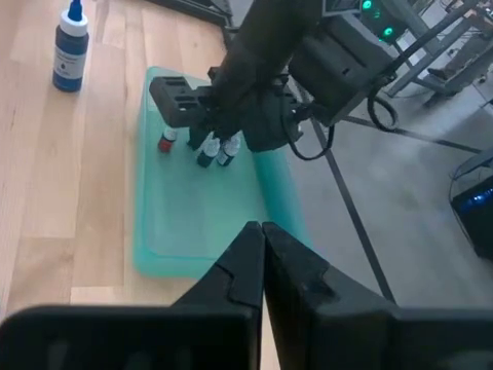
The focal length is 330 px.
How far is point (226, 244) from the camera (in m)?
0.399
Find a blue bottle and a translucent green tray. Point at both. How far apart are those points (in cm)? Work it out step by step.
Blue bottle: pixel (73, 26), depth ~ 35.7 cm
Translucent green tray: pixel (198, 201), depth ~ 41.6 cm
Difference across the image ~ 23.4 cm
Depth difference = 41.6 - 35.7 = 5.9 cm
Distance = sqrt(difference across the image**2 + depth difference**2) = sqrt(23.4**2 + 5.9**2) = 24.1 cm
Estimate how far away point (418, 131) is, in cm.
306.9
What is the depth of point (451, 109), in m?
3.789
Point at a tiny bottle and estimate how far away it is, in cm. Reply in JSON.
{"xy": [168, 137], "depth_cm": 41.6}
